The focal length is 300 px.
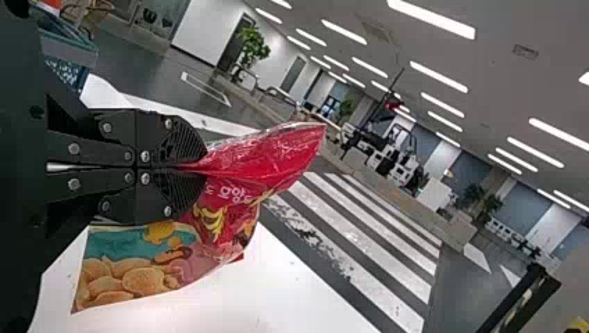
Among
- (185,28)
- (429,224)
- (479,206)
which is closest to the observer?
(429,224)

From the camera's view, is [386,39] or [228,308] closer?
[228,308]

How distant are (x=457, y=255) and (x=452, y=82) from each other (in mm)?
3275

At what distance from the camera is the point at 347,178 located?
20.261 ft

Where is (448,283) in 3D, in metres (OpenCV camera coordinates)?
(1.792, 1.432, 3.612)

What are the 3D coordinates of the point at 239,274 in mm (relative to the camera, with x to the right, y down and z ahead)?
(-96, 175, 484)

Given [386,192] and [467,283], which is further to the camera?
[386,192]

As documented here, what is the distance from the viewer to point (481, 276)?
489.4 cm

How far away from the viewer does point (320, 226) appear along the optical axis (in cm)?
300.2

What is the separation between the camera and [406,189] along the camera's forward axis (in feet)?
30.994

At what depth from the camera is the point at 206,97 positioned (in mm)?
5673

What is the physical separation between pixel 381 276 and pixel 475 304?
1.645m

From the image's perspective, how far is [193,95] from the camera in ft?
17.196

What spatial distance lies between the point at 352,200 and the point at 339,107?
7.134m

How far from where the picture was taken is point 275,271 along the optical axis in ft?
1.777

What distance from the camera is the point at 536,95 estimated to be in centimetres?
419.7

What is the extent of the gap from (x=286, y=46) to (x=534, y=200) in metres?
11.065

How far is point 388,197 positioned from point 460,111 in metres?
3.121

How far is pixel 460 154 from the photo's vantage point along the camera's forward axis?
40.180 feet

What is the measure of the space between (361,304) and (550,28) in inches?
117.84

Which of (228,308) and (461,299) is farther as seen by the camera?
(461,299)

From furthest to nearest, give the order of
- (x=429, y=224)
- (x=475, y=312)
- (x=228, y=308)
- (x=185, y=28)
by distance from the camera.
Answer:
1. (x=185, y=28)
2. (x=429, y=224)
3. (x=475, y=312)
4. (x=228, y=308)

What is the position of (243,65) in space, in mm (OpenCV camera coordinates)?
(-1709, -3069, 9289)
